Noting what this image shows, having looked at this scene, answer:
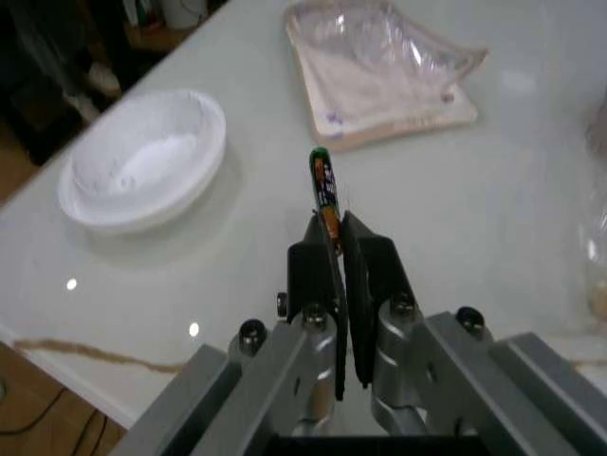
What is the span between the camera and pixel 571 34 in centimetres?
24.0

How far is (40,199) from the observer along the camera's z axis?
0.607ft

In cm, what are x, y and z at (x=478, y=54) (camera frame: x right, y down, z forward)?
(13.4, -10.0, 23.2)

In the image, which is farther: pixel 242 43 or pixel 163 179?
pixel 242 43

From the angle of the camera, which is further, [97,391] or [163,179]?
[163,179]

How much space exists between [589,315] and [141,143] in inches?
9.76

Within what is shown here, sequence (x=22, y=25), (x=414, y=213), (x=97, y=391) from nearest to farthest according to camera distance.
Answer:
(x=97, y=391)
(x=414, y=213)
(x=22, y=25)

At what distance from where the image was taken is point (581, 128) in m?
0.181

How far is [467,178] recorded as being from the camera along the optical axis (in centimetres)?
16.7

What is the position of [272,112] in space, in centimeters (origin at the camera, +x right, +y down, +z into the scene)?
(-2.0, -6.1, 21.5)

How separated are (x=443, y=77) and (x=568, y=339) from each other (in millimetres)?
154

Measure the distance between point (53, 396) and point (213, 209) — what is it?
1090mm

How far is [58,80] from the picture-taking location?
147.7 centimetres

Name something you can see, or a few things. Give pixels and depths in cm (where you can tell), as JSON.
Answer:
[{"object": "clear plastic packet", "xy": [379, 66]}, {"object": "shallow white bowl", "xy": [143, 158], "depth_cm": 19.8}]

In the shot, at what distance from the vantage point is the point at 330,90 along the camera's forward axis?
8.76 inches

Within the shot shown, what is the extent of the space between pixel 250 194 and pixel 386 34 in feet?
0.576

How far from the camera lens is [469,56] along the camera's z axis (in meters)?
0.231

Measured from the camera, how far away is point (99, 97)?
1.661 metres
